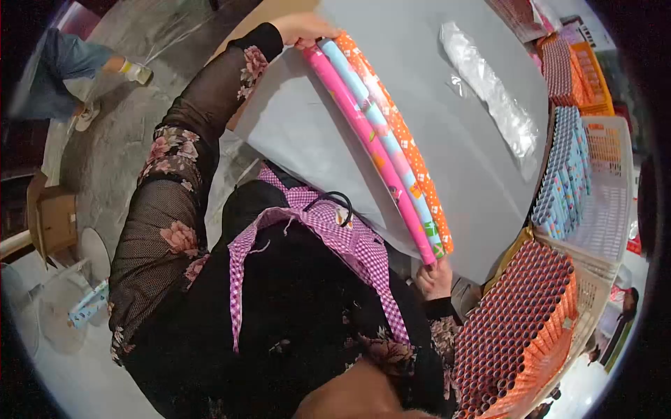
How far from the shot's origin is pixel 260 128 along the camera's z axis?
14.90 inches

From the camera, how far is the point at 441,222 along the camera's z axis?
14.07 inches

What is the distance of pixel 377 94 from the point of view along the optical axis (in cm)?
32.5

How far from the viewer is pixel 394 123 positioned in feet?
1.090

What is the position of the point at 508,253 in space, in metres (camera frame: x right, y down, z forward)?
(0.594, 0.148, 0.504)

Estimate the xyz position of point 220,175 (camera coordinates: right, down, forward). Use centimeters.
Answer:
(-44.0, -13.5, 81.6)

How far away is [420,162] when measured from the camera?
0.340m

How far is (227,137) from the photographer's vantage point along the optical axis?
799mm

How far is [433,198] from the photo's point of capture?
0.349 meters

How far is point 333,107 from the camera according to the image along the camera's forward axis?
35.9 centimetres

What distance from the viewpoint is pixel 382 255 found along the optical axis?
0.946 feet
